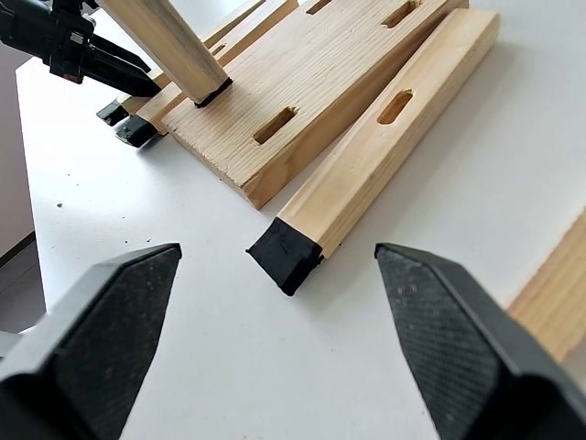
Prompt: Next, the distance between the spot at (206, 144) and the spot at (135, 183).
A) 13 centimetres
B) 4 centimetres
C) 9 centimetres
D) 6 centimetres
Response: C)

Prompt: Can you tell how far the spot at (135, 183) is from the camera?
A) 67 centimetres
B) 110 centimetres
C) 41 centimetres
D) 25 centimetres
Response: D)

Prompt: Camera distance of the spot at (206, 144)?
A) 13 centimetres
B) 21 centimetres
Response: B)

